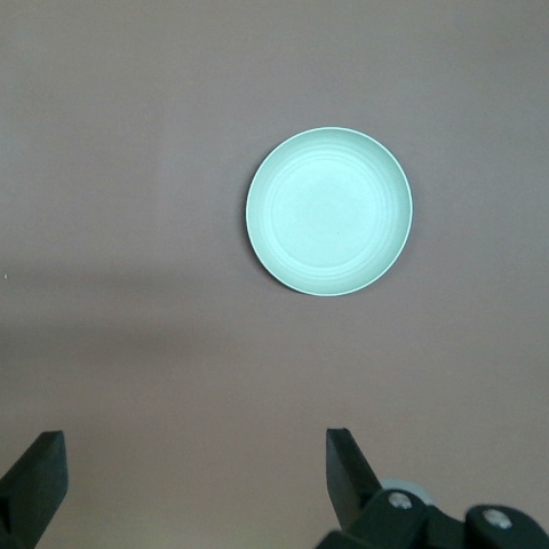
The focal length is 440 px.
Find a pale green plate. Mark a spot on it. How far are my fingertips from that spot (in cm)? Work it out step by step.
Where the fingertips would meet: pixel (196, 437), depth ≈ 16.4 cm
Pale green plate: pixel (328, 205), depth ≈ 60.3 cm
Forward = object depth - fingertip depth = 60.3 - 16.4 = 43.9 cm
Right of the fingertips ≈ 15.1 cm
Down from the fingertips ≈ -15.6 cm
Distance = sqrt(forward^2 + right^2 + down^2) = sqrt(43.9^2 + 15.1^2 + (-15.6)^2) = 49.0 cm
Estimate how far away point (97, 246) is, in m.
0.612
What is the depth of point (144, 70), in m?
0.582
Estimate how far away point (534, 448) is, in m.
0.655
